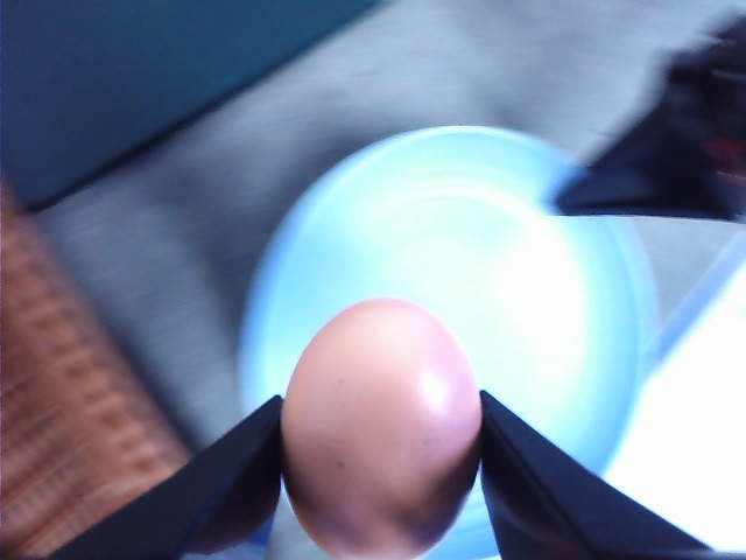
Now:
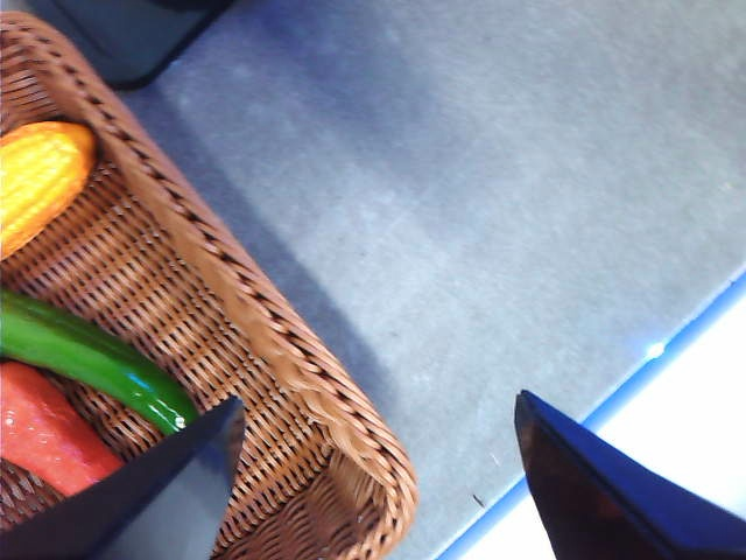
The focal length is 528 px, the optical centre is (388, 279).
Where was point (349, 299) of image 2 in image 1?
hidden
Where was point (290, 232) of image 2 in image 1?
[173, 379]
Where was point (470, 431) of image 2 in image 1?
out of view
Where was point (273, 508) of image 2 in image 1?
out of view
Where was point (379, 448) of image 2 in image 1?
out of view
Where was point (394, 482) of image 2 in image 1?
out of view
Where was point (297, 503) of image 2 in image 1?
out of view
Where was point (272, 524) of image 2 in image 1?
out of view
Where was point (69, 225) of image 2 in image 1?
out of view
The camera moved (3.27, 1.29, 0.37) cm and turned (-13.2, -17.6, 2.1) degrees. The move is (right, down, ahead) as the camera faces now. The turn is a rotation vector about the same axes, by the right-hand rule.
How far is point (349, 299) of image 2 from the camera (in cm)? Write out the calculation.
In image 1: hidden, so can't triangulate
Estimated depth: about 28.8 cm
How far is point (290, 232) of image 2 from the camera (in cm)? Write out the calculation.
In image 1: (173, 379)
Lens distortion: small
With the camera's turn undone = (173, 379) rotated by (13.2, 17.6, -2.1) degrees = (350, 257)
Parallax in x = 350 - 290 = 60 px
Pixels from centre = 350 - 388 = -38 px
Depth = (focal length * move right - pixels from centre * move ahead) / parallax = (528 * 3.27 - (-38) * 0.37) / 60 = (1726.56 - (-14.06)) / 60 = 1740.62 / 60 = 29.0 cm
